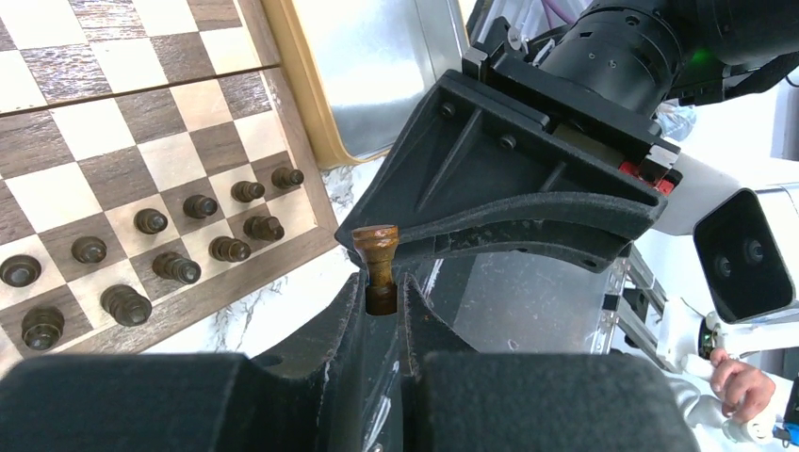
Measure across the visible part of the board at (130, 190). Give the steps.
Real size ≈ 14.6 cm
Endpoints: (95, 95), (181, 329)
Apparent size = √((181 - 95)² + (329 - 95)²) = 249 px
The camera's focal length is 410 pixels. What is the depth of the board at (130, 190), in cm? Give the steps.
Distance from the camera = focal length · real size / apparent size = 410 · 14.6 / 249 = 24.0 cm
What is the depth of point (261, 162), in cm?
29.1
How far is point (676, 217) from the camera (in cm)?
17.9
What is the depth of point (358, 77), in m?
0.37
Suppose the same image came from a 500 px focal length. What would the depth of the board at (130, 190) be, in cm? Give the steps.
Distance from the camera = focal length · real size / apparent size = 500 · 14.6 / 249 = 29.3 cm
